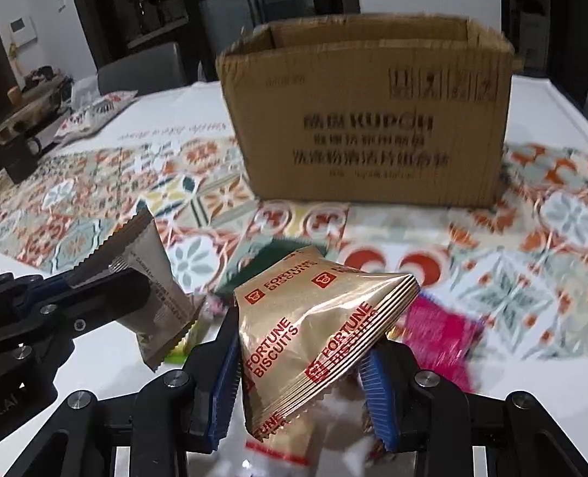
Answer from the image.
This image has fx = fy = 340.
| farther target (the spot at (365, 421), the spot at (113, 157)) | The spot at (113, 157). |
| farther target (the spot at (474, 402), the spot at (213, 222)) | The spot at (213, 222). |
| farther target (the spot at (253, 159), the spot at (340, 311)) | The spot at (253, 159). |
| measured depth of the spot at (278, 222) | 317 millimetres. |
